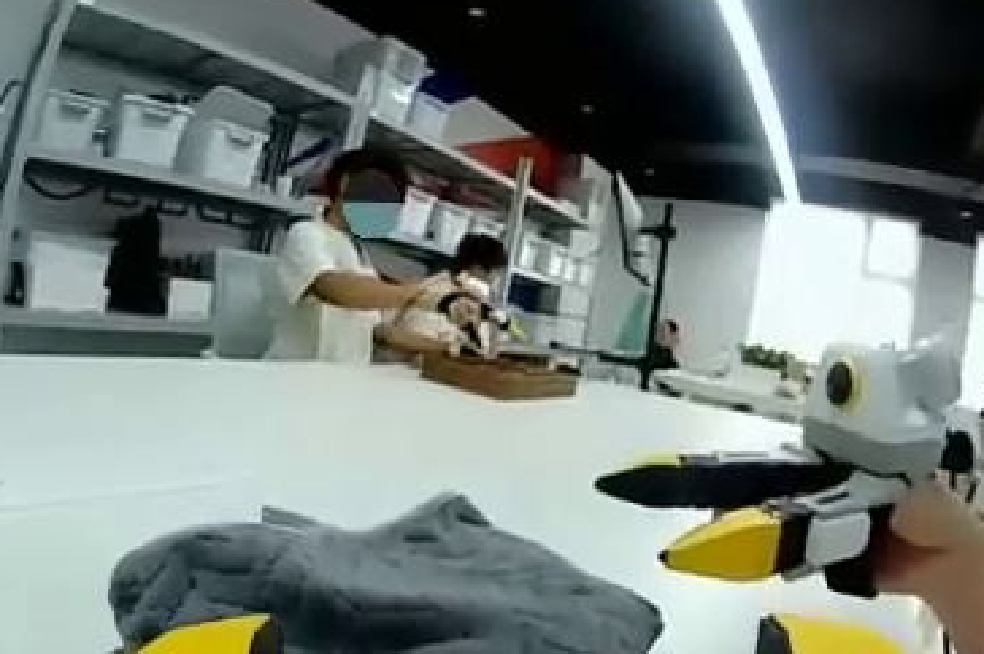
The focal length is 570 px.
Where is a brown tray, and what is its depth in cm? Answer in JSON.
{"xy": [498, 379], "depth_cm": 123.9}
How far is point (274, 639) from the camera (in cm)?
10.6
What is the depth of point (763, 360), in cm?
364.3
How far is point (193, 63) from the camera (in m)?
1.912
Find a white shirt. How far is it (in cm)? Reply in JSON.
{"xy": [331, 333], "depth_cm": 148.3}
